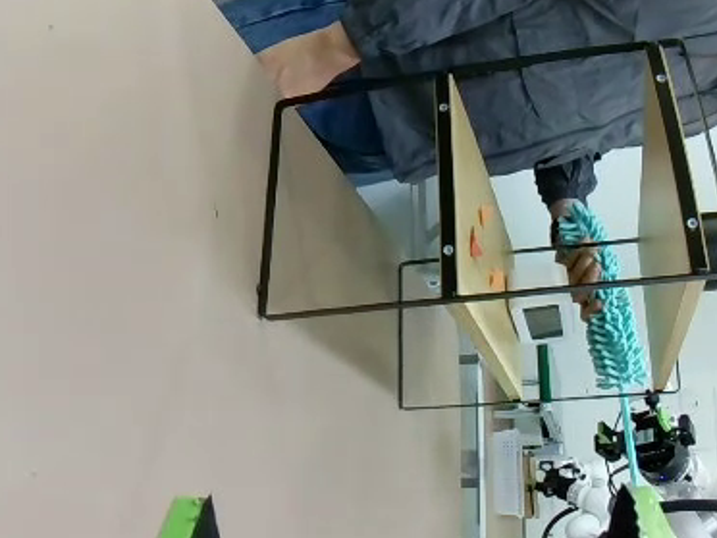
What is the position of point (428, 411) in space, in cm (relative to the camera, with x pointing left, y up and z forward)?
(-10.6, -21.4, 103.1)

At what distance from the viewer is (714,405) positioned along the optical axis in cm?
333.8

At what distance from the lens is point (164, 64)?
0.452 metres

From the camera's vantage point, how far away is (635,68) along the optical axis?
726 mm

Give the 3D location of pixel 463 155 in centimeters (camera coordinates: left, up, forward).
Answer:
(-8.8, 9.6, 57.6)

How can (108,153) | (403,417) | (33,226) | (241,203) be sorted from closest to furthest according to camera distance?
(33,226)
(108,153)
(241,203)
(403,417)

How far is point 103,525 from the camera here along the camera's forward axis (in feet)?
1.112

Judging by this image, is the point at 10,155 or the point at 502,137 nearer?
the point at 10,155

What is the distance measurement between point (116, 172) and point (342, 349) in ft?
1.235

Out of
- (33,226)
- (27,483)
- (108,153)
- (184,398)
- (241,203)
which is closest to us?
(27,483)

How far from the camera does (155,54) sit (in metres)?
0.441

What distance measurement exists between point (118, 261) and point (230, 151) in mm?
172

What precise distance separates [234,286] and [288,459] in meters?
0.158

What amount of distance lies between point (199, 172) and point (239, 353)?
0.448 feet

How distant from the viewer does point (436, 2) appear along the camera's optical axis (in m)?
0.648

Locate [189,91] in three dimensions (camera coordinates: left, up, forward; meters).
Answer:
(0.120, 0.128, 0.481)

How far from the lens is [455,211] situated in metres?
0.518

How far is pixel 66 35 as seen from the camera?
35.6 centimetres

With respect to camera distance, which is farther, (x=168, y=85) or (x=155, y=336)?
(x=168, y=85)

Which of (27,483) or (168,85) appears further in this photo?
(168,85)

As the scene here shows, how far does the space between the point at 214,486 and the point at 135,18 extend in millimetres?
318

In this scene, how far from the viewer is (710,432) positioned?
3300 millimetres

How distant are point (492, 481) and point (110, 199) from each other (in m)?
1.914
